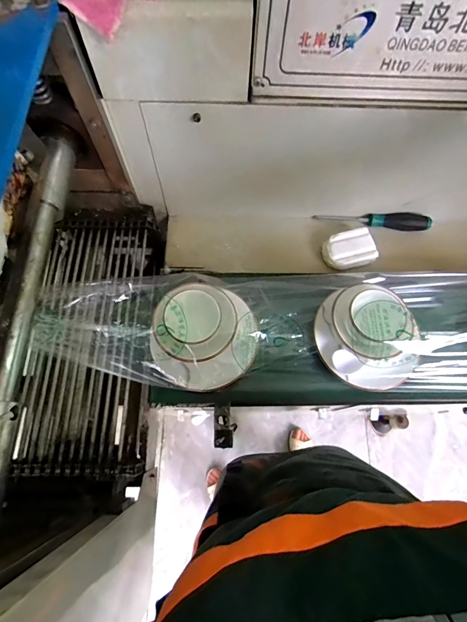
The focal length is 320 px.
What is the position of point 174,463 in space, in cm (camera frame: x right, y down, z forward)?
(-22.1, 57.0, 121.6)

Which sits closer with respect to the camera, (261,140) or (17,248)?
(17,248)

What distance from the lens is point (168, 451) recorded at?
4.020 ft

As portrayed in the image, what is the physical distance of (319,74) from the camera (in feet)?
1.241

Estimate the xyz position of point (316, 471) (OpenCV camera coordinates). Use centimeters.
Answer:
(12.5, 24.2, 48.9)

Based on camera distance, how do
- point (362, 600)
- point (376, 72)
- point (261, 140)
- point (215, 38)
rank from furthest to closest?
point (261, 140) → point (376, 72) → point (215, 38) → point (362, 600)

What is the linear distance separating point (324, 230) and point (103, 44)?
42.1 centimetres

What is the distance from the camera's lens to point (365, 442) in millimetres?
1241

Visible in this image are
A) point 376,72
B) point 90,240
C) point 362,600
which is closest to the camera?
point 362,600

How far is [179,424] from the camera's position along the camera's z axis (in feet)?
4.083

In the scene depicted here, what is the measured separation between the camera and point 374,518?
0.224 m

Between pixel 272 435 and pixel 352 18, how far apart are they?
1223 mm

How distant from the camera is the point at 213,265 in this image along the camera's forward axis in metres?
0.577

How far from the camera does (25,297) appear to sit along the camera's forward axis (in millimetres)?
357

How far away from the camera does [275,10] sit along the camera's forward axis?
1.079ft

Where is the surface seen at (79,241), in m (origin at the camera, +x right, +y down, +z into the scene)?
(-0.256, -0.116, 0.540)

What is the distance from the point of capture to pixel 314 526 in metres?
0.230

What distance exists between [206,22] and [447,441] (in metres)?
1.482

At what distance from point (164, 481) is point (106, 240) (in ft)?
3.243

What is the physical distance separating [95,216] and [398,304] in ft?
1.626

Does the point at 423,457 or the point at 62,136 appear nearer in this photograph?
the point at 62,136

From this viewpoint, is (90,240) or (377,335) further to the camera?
(90,240)

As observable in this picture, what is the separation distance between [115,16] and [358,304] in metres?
0.408
